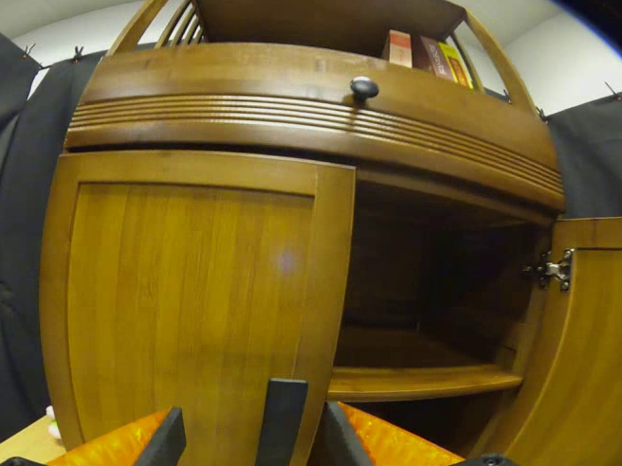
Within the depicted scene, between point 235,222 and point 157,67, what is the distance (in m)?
0.21

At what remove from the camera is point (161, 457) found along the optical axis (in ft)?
0.27

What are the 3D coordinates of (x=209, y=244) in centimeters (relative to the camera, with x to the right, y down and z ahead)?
(-7.8, 0.9, 22.4)

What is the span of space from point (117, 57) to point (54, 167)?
0.77m

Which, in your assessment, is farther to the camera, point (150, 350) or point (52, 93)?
point (52, 93)

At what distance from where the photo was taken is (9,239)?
604 mm

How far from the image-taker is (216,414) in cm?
21.1

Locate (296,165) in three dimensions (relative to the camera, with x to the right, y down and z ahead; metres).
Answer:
(-0.010, -0.063, 0.241)

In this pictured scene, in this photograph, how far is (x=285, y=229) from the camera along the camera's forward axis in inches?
9.23

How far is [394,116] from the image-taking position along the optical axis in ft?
0.89

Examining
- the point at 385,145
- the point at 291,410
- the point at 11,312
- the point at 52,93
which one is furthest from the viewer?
the point at 52,93

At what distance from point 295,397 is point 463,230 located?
43.0cm

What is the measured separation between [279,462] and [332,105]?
374mm

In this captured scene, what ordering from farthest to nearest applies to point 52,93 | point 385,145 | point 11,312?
point 52,93
point 11,312
point 385,145

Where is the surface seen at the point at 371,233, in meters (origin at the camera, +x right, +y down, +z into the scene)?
(0.124, -0.001, 0.615)

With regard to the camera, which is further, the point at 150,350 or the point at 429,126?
the point at 429,126

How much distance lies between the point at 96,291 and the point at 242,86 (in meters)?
0.25

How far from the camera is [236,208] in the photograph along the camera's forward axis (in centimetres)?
23.0

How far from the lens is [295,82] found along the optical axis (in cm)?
26.0

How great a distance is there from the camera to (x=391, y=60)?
44.8cm

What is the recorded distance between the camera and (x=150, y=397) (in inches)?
8.04

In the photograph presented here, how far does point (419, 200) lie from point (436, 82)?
162 millimetres

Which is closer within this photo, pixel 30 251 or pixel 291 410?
pixel 291 410
